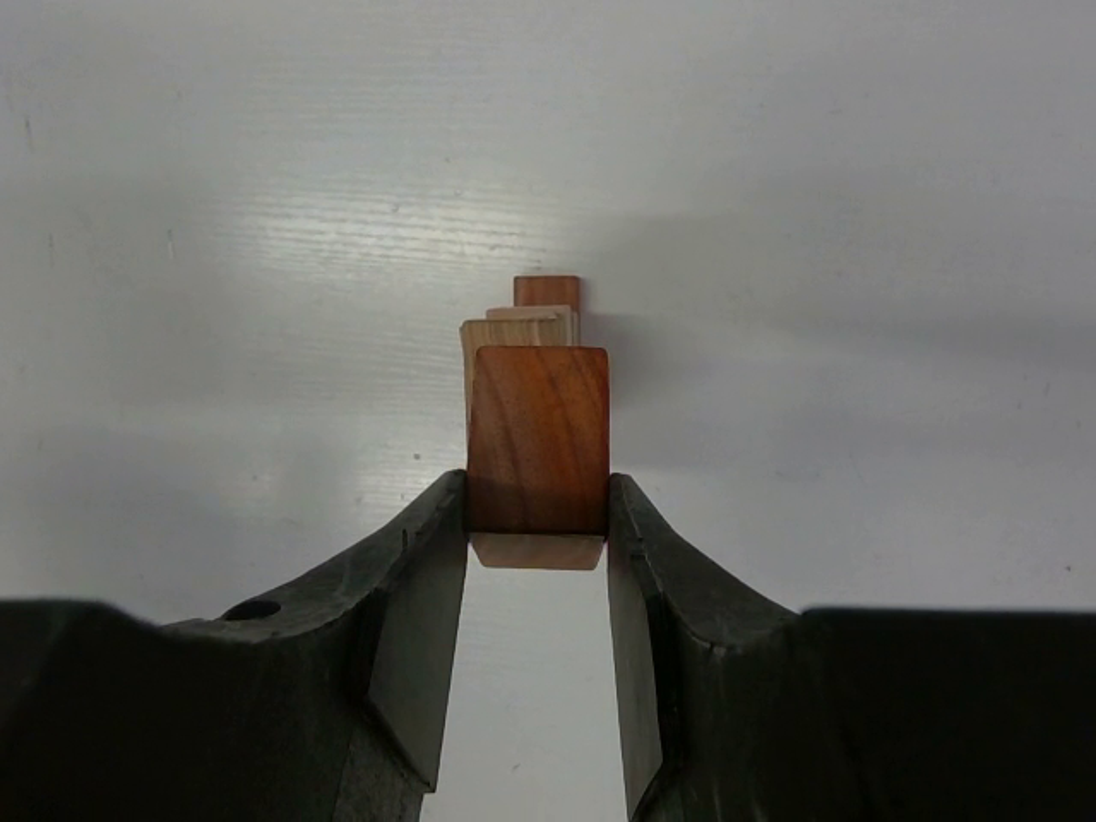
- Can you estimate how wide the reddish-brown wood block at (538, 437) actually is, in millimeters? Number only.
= 30
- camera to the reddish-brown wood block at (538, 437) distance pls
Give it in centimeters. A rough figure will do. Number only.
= 14
